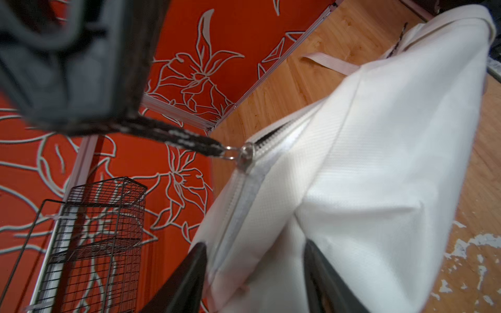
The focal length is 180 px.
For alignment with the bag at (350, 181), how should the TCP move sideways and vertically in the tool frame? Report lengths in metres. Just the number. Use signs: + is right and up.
[+0.055, +0.029]
